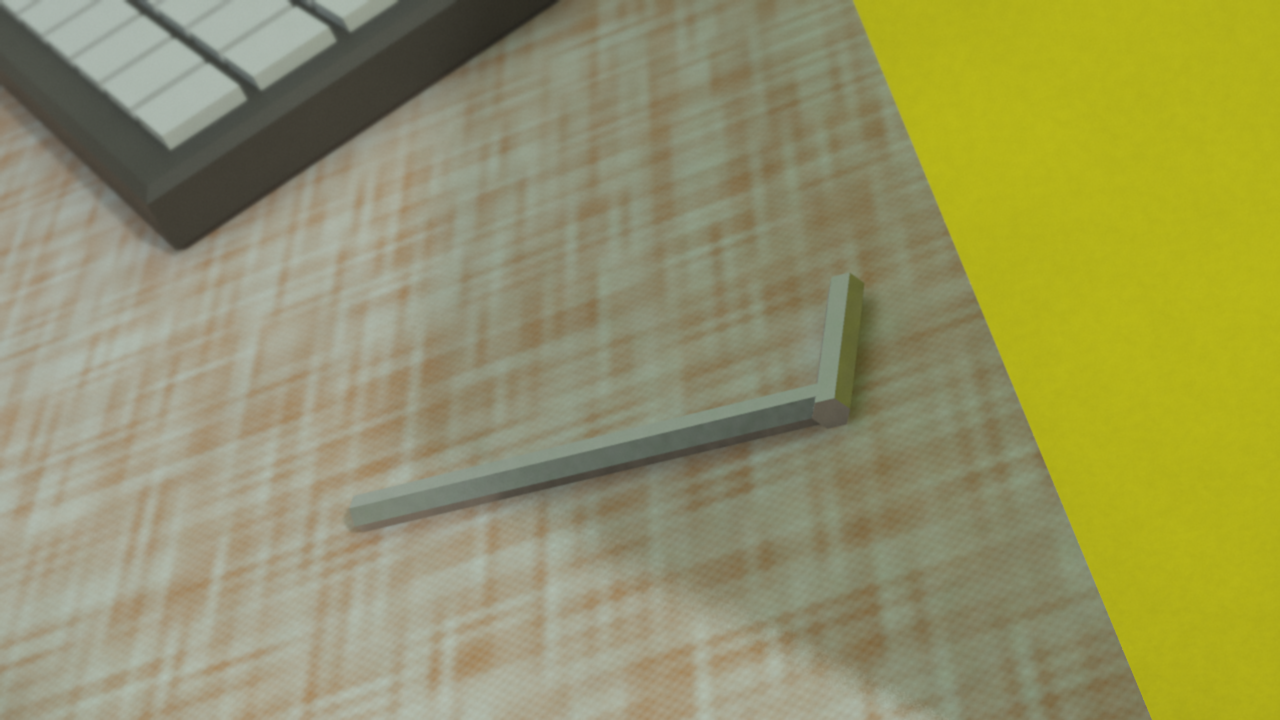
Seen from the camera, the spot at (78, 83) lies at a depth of 48.5 cm.
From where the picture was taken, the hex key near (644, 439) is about 33.6 cm away.
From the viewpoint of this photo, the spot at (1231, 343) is 21.4 cm away.
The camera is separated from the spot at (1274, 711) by 23.8 cm.
